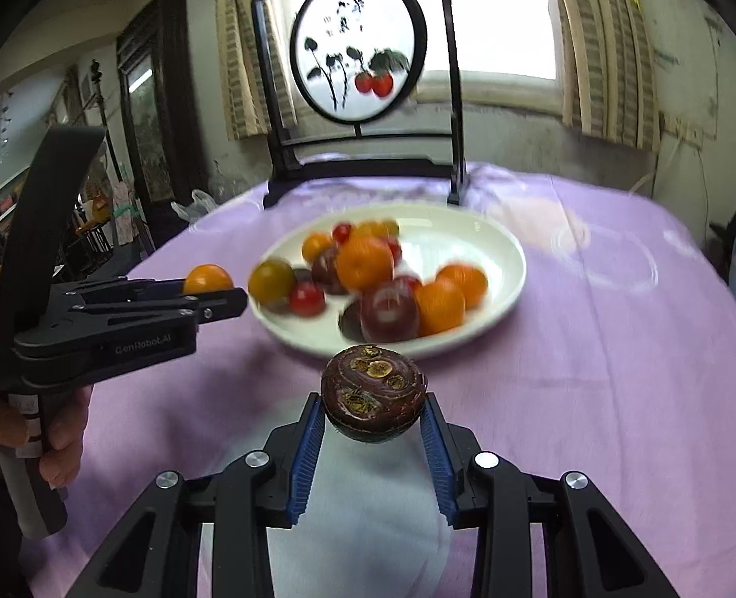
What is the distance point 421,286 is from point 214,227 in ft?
1.38

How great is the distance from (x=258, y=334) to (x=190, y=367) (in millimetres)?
73

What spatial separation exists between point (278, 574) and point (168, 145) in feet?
5.59

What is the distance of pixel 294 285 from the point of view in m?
0.26

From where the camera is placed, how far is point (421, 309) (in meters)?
0.20

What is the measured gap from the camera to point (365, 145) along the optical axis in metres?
1.11

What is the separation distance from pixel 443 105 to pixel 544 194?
2.308 feet

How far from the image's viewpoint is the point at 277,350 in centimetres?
24.6

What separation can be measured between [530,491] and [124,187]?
2062 mm

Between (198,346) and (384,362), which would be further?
(198,346)

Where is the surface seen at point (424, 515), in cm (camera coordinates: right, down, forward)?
(3.0, 11.4, 13.3)

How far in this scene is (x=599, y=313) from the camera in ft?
0.74

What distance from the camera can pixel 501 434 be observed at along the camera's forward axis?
6.47 inches

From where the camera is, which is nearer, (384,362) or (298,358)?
(384,362)

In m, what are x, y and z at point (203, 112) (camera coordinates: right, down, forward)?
(-0.861, -1.000, 1.245)

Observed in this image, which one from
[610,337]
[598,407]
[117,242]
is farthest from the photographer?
[117,242]

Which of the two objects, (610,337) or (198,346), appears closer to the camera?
(610,337)

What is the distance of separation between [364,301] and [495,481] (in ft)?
0.46

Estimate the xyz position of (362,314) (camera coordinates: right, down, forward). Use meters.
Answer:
(-0.003, 0.010, 0.188)

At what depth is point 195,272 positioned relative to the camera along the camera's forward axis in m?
0.18

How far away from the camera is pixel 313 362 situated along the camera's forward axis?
9.10 inches

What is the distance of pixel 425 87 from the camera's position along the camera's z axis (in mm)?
900

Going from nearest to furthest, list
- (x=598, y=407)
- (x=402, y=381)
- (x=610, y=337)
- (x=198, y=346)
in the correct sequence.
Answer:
1. (x=402, y=381)
2. (x=598, y=407)
3. (x=610, y=337)
4. (x=198, y=346)
